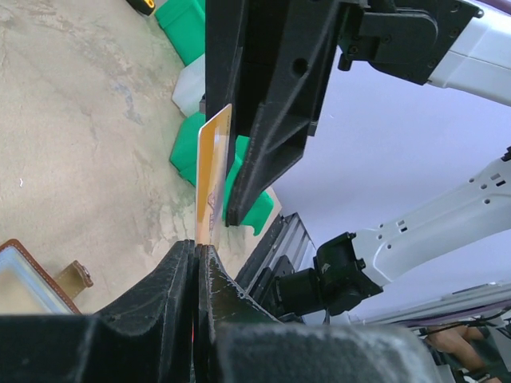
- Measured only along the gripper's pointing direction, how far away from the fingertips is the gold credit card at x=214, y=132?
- 3.6cm
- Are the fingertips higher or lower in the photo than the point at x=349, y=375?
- higher
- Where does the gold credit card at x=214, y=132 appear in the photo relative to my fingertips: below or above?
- above
